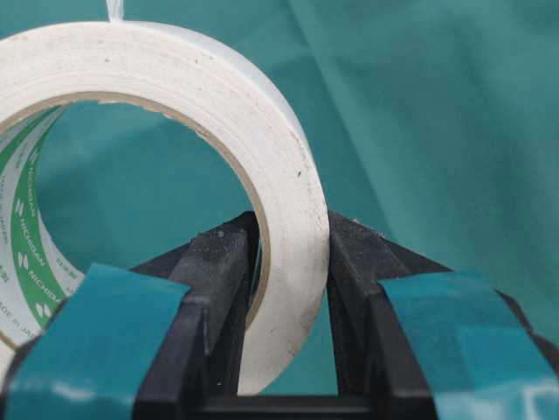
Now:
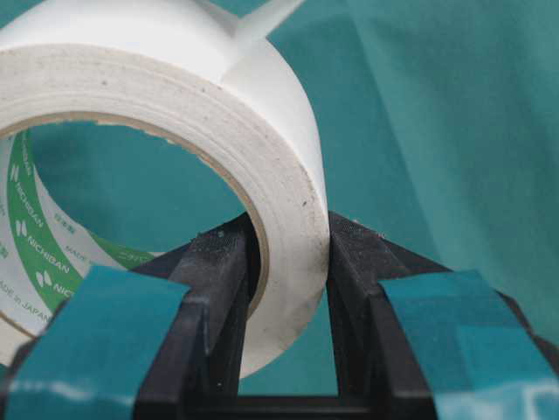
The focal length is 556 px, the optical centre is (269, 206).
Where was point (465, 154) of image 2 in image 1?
[431, 177]
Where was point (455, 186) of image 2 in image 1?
[423, 208]
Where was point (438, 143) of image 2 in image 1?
[404, 168]
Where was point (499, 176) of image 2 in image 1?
[464, 196]
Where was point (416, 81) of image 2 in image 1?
[378, 112]
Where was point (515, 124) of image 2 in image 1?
[475, 146]
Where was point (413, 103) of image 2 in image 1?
[378, 133]
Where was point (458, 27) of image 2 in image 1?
[414, 58]
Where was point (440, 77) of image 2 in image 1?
[401, 106]
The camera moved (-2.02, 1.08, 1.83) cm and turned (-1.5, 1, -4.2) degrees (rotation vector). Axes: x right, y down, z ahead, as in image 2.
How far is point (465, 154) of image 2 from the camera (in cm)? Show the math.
In image 1: (431, 177)
Lens distortion: small
Corrected for the turn = (431, 177) rotated by (1.5, -1, 4.2) degrees = (423, 174)
Parallax in x = 423 − 465 = -42 px
Pixels from centre = 423 − 269 = 154 px
Depth = (focal length × move right − pixels from centre × move ahead) ÷ parallax = (556 × (-2.02) − 154 × 1.83) ÷ (-42) = (-1123.12 − 281.82) ÷ (-42) = -1404.94 ÷ (-42) = 33.5 cm
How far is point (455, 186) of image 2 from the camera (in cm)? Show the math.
In image 1: (423, 208)
Lens distortion: small
Corrected for the turn = (423, 208) rotated by (1.5, -1, 4.2) degrees = (413, 204)
Parallax in x = 413 − 455 = -42 px
Pixels from centre = 413 − 269 = 144 px
Depth = (focal length × move right − pixels from centre × move ahead) ÷ parallax = (556 × (-2.02) − 144 × 1.83) ÷ (-42) = (-1123.12 − 263.52) ÷ (-42) = -1386.64 ÷ (-42) = 33.0 cm
